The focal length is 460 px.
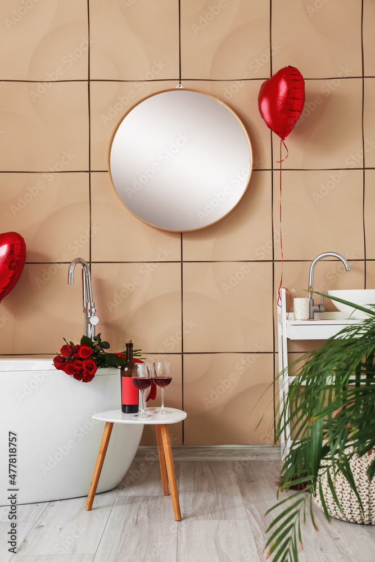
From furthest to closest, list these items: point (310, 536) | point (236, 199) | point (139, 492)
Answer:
point (236, 199) → point (139, 492) → point (310, 536)

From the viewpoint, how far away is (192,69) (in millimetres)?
2496

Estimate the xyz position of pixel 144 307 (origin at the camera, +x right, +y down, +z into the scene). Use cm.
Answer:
(-23, 14, 249)

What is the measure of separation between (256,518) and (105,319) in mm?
1234

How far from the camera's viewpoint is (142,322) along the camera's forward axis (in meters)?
2.49

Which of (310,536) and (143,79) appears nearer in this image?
(310,536)

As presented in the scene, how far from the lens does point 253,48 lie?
8.18ft

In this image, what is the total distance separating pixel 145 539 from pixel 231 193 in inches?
65.6

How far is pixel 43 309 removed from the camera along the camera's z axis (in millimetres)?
2494

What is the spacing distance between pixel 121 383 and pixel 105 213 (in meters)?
0.98

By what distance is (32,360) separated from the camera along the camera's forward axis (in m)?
2.15

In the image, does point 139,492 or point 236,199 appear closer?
point 139,492

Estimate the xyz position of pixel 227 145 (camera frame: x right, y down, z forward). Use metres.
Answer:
(0.21, -0.73, 2.46)

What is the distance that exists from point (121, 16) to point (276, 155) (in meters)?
1.14

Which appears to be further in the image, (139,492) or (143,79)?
(143,79)

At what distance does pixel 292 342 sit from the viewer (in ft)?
8.20

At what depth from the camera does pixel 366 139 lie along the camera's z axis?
250 centimetres

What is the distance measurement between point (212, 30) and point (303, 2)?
1.71 feet

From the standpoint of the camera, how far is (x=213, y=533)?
1671mm

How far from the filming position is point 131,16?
8.18 ft

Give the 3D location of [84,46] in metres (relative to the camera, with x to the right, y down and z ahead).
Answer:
(-0.57, -1.28, 2.50)

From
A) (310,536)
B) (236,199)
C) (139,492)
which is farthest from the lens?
(236,199)

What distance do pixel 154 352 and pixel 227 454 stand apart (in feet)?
2.20
